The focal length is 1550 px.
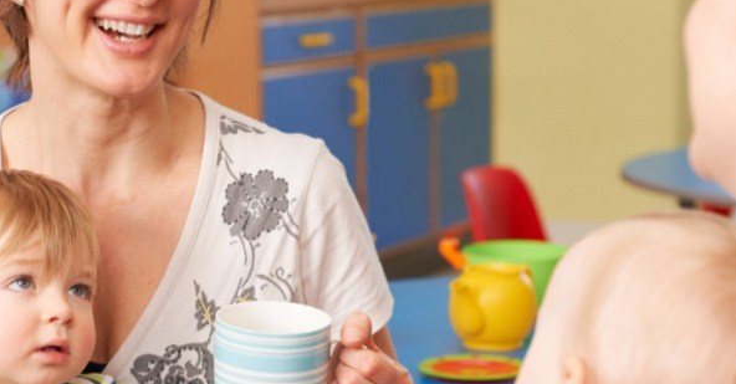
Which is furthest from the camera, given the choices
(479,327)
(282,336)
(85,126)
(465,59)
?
(465,59)

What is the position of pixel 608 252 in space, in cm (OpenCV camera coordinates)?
(16, 4, 100)

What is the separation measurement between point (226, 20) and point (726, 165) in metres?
3.94

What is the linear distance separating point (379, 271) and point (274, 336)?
47 cm

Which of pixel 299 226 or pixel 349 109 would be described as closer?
pixel 299 226

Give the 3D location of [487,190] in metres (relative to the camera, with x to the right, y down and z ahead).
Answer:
(0.24, 0.00, 3.05)

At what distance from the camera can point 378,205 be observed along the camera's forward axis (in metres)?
5.34

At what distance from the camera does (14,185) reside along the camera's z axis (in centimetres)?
152

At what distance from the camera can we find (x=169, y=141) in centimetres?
177

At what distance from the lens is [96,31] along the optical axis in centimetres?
165

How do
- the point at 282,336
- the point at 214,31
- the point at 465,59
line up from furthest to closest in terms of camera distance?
the point at 465,59 → the point at 214,31 → the point at 282,336

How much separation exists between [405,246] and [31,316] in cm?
407

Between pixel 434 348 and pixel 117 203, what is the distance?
55 centimetres

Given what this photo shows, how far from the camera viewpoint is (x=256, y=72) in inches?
187

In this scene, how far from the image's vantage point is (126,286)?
170 cm

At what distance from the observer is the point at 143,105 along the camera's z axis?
173 cm

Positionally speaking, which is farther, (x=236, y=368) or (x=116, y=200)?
(x=116, y=200)

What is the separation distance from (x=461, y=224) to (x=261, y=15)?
1.52 meters

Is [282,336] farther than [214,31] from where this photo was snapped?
No

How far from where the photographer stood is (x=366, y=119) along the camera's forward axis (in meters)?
5.24

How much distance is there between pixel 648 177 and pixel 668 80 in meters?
2.54

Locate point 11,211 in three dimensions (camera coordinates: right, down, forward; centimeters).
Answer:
(-34, 2, 148)

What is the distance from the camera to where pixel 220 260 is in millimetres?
1722
